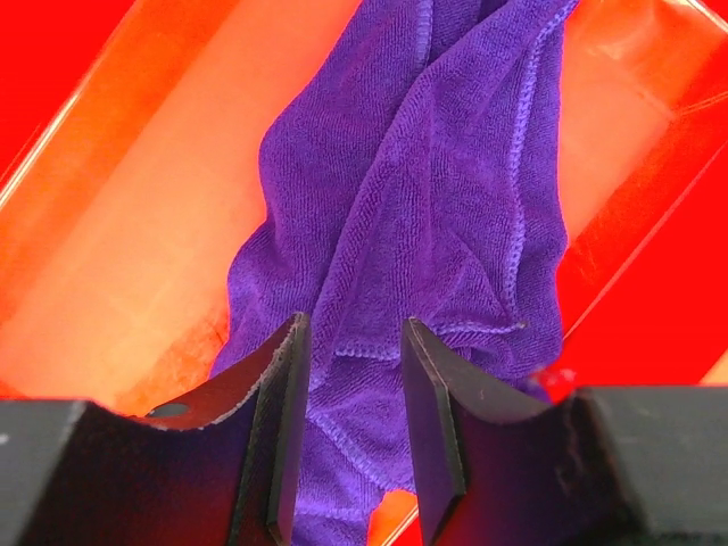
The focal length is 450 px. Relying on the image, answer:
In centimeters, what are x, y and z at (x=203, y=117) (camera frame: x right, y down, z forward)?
(-7.6, -7.4, 20.9)

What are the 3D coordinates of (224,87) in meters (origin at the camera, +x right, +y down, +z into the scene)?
(-0.066, -0.088, 0.208)

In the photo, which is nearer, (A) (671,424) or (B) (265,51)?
(A) (671,424)

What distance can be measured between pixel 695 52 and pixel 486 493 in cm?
24.2

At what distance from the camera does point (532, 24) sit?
0.18m

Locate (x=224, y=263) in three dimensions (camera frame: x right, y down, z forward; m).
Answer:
(-0.067, -0.006, 0.214)

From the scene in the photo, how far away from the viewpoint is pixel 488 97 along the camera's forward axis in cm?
18.4

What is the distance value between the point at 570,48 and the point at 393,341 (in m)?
0.16

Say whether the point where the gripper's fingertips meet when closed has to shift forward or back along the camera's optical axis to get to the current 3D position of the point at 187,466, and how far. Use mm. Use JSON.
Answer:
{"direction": "back", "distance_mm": 100}

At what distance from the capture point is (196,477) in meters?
0.05

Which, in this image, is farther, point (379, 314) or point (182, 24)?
point (182, 24)

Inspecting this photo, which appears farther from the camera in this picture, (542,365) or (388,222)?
(542,365)

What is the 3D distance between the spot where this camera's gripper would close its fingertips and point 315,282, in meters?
0.03

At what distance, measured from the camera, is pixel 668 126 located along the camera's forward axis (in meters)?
0.21

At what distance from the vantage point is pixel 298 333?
0.13m

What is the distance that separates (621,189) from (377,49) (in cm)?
13.2

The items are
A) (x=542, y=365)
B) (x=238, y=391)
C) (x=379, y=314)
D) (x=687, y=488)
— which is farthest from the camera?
(x=542, y=365)

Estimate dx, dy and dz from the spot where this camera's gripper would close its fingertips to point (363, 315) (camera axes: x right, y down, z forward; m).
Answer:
(0.003, -0.003, 0.023)

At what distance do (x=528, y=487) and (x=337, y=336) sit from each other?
0.399ft

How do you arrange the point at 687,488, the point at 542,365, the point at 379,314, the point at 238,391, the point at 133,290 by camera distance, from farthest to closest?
the point at 133,290, the point at 542,365, the point at 379,314, the point at 238,391, the point at 687,488

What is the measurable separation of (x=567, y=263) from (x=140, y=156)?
210 millimetres

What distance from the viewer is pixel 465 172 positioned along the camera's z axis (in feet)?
0.61

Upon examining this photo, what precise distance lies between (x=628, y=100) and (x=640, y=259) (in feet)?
0.25

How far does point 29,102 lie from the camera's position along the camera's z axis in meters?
0.19

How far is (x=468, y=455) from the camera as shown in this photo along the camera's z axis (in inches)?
2.53

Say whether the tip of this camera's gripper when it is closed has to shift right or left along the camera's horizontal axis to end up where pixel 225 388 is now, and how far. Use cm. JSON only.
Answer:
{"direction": "left", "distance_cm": 2.4}

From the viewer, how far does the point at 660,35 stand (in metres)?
0.21
